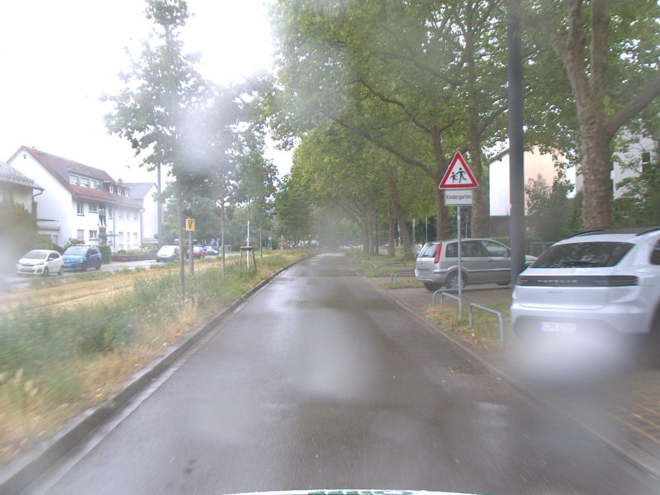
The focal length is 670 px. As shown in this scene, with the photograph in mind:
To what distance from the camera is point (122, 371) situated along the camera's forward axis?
23.7 ft

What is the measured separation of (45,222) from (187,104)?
5585cm

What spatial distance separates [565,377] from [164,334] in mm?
5505

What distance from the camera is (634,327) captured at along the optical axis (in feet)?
25.2

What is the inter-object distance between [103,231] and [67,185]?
8908mm

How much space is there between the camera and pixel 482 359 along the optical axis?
30.9ft

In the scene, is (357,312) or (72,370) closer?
(72,370)

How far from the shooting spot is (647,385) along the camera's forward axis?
23.4 feet

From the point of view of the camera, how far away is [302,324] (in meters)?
12.9

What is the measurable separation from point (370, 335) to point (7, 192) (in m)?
49.1

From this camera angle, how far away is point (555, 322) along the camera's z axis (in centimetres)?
831

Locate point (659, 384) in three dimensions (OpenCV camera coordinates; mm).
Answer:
(3481, 1381, 7070)

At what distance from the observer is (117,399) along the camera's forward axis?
5.99 meters

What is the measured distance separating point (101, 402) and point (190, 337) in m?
4.37

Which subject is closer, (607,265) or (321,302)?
(607,265)

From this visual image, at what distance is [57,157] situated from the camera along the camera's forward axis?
238ft

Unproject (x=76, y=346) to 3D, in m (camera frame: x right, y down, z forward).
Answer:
(-3.16, 1.17, 8.27)

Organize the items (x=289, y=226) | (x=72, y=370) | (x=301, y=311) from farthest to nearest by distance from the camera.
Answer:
1. (x=289, y=226)
2. (x=301, y=311)
3. (x=72, y=370)

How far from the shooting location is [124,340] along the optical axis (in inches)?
329

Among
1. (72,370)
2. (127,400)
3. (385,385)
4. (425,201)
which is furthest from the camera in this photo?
(425,201)

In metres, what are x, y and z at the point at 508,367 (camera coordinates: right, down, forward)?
(2.29, 1.46, 8.56)

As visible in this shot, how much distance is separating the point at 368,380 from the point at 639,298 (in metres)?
3.26

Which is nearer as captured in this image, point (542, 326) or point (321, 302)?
point (542, 326)
